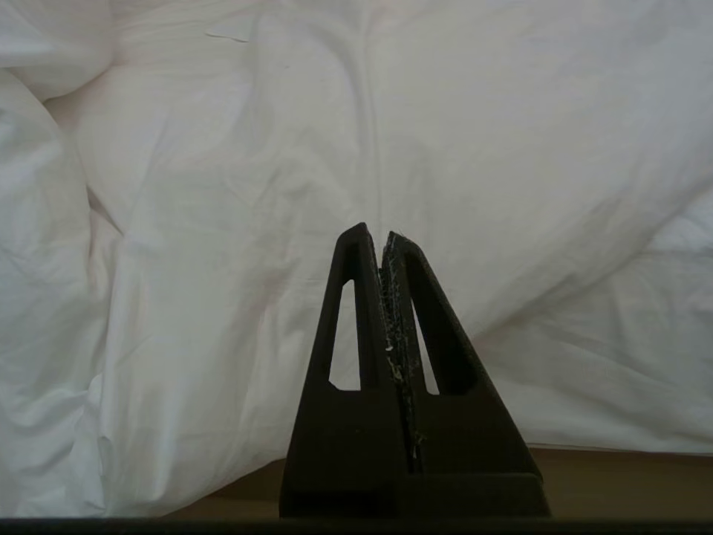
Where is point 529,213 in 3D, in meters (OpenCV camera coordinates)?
(0.115, -0.036, 0.320)

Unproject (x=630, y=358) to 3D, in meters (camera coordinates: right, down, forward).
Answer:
(0.223, 0.074, 0.392)

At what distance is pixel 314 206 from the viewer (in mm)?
321

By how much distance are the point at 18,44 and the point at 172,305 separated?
22.2cm

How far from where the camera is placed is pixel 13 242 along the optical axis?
11.43 inches

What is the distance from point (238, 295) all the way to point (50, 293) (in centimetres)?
11.7

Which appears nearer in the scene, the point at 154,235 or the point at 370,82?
the point at 154,235

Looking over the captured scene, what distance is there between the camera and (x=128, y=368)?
298 mm

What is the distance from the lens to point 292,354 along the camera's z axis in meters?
0.328

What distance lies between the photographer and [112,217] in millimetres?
373

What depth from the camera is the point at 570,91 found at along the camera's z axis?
346mm

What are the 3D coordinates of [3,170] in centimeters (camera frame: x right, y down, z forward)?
(-22.3, -6.1, 29.6)

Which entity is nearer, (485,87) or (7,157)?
(7,157)

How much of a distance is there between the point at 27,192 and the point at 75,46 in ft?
0.590

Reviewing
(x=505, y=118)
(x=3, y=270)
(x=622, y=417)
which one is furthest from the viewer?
(x=622, y=417)

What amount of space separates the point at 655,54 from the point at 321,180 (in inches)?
10.67

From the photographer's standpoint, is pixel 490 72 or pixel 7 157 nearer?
pixel 7 157

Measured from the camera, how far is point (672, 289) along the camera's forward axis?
1.189ft

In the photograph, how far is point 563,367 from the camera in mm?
407

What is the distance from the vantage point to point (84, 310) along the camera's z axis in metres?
0.306

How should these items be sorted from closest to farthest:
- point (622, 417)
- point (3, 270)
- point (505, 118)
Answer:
point (3, 270), point (505, 118), point (622, 417)

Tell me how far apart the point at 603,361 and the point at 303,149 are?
0.295 m

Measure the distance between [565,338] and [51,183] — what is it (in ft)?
1.298
